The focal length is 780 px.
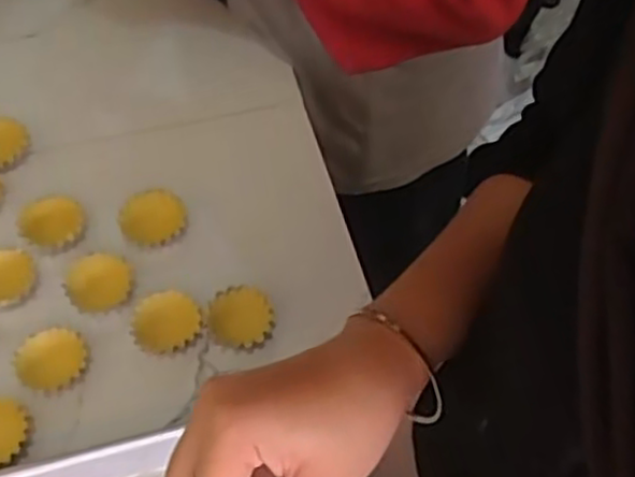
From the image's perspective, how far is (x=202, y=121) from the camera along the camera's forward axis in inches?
23.98

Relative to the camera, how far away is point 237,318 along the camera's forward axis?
502 mm

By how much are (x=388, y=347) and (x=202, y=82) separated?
14.60 inches

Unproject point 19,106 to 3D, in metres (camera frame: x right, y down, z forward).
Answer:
(-0.227, -0.100, 0.596)

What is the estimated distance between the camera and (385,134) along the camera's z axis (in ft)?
2.258

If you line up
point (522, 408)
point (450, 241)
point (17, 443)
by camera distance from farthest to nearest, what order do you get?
1. point (17, 443)
2. point (450, 241)
3. point (522, 408)

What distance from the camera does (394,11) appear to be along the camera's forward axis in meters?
0.515

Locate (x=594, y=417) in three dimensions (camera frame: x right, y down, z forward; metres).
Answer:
(0.077, 0.050, 0.216)

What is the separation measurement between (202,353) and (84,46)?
0.974ft

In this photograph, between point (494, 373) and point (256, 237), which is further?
point (256, 237)

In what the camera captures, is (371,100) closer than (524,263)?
No

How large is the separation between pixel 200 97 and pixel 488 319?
37.0 centimetres

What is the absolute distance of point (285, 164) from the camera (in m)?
0.580

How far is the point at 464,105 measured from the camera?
2.353 feet

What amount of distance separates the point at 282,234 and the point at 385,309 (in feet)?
0.697

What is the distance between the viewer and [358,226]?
0.847m

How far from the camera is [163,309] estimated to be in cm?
50.4

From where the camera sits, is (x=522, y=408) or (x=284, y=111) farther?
(x=284, y=111)

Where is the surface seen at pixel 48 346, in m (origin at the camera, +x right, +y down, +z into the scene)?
(-0.168, 0.068, 0.488)

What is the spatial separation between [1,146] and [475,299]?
1.319 ft

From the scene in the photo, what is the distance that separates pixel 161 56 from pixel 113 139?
91 millimetres

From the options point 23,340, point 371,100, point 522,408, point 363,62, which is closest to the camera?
point 522,408

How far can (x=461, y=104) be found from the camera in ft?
2.340
